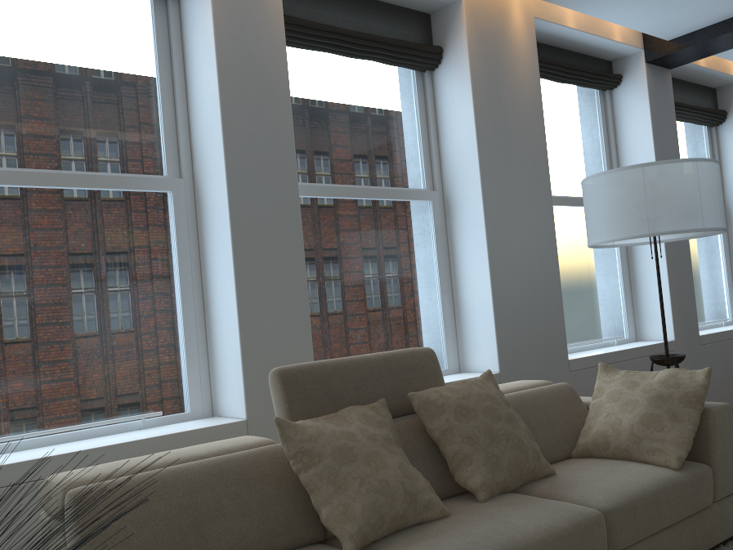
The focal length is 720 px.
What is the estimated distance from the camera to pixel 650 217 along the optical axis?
362 cm

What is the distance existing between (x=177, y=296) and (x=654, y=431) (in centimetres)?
222

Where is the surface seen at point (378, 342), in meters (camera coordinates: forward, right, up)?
(4.24, 0.07, -0.40)

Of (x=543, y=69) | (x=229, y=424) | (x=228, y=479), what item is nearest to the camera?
(x=228, y=479)

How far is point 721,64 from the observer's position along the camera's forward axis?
21.9 ft

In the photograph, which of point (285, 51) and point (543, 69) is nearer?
point (285, 51)

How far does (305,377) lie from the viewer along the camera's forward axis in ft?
8.59

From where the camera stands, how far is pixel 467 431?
2719 mm

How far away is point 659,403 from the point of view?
9.99 feet

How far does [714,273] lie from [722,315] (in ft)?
1.37

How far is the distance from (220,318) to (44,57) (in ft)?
4.61

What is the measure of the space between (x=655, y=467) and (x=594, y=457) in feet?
0.99

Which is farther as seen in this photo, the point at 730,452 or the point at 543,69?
the point at 543,69

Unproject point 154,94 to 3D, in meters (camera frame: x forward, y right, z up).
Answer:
(3.55, -1.04, 0.88)

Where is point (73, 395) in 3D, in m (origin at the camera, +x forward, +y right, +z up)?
(3.13, -1.27, -0.53)

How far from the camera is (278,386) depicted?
2573mm

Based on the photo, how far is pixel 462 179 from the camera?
14.9 feet

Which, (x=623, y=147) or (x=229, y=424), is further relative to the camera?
(x=623, y=147)

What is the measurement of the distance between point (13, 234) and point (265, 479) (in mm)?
1600

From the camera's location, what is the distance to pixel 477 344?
451 centimetres

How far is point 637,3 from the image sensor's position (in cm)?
487

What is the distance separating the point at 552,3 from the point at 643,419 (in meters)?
2.92

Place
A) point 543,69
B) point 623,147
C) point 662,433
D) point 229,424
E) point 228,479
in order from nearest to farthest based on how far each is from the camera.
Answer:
point 228,479 → point 662,433 → point 229,424 → point 543,69 → point 623,147
